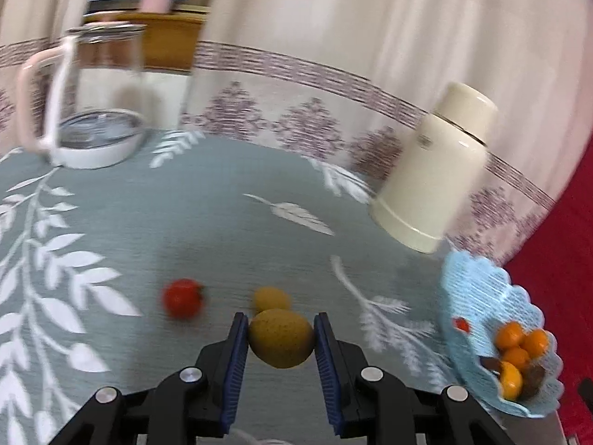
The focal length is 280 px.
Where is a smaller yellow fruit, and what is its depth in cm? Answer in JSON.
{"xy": [270, 298], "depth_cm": 20.5}
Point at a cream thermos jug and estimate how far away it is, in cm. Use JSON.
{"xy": [434, 170], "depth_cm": 32.0}
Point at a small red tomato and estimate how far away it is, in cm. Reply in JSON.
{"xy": [183, 298], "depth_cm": 17.9}
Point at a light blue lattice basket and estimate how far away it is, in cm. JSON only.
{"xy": [480, 281], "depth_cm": 29.4}
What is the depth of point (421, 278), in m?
0.317
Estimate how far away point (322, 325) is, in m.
0.114
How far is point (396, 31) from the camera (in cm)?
39.4
